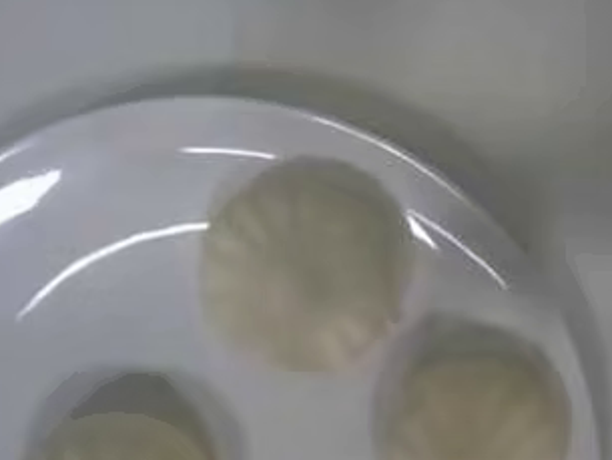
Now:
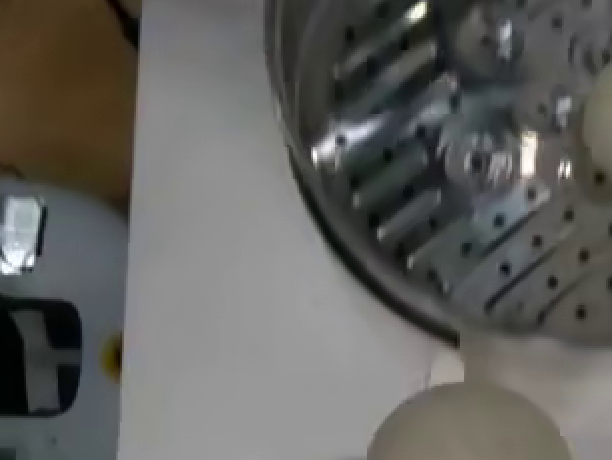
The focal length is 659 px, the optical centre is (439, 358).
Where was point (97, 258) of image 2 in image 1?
out of view
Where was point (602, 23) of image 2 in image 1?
out of view
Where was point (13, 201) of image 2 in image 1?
out of view
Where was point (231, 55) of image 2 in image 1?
out of view
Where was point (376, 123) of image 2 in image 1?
out of view
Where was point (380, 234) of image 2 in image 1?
out of view
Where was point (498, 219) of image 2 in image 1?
out of view
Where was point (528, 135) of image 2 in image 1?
out of view
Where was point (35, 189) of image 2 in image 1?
out of view
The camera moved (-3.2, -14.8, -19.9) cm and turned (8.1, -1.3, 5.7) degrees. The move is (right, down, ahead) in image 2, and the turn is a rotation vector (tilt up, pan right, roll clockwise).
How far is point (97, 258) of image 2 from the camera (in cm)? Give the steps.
Same point in image 1: out of view, so can't triangulate
Estimated depth ≈ 98.9 cm
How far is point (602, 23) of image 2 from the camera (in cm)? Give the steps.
Same point in image 1: out of view, so can't triangulate
Estimated depth ≈ 39.0 cm
